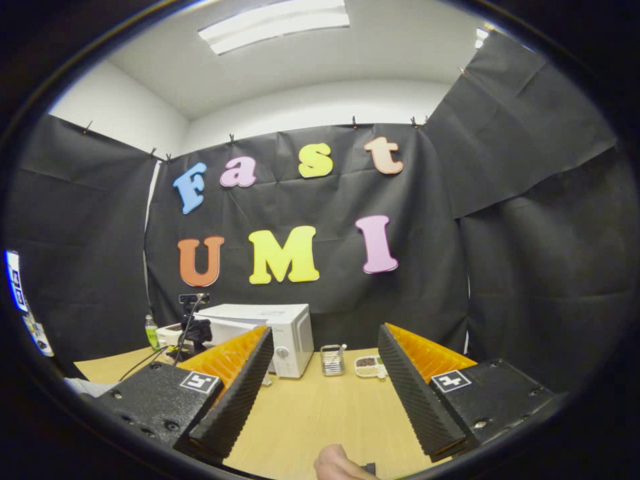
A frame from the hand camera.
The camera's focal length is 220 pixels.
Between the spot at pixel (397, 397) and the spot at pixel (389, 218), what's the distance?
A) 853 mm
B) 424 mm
A
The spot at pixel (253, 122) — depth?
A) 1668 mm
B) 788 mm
A
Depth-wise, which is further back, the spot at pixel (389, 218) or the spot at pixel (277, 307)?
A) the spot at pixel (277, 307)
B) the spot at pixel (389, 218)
B
